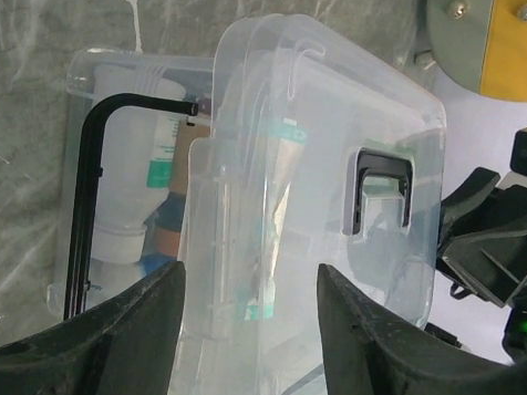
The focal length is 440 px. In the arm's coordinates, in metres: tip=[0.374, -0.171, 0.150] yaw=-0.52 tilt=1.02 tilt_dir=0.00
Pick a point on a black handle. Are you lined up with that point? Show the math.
Black handle: pixel (373, 164)
Where the gripper would land, going straight down: (227, 257)
Error right in the image ≈ 0.124 m
Error up in the image ≈ 0.005 m
Image right, in the arm's axes = (cos(yaw), sin(yaw)) = (cos(-0.52), sin(-0.52)) = (0.868, -0.497)
Image up, in the arm's axes = (-sin(yaw), cos(yaw)) = (0.497, 0.868)
Move = error right × image right + error up × image up = 0.124 × (0.868, -0.497) + 0.005 × (0.497, 0.868) = (0.110, -0.057) m
Target = tip + move = (0.374, -0.171) + (0.110, -0.057) = (0.484, -0.228) m
Length of the move = √(0.110² + (-0.057)²) = 0.124 m
Lined up (within 0.02 m)? 0.124 ≥ 0.02, so no
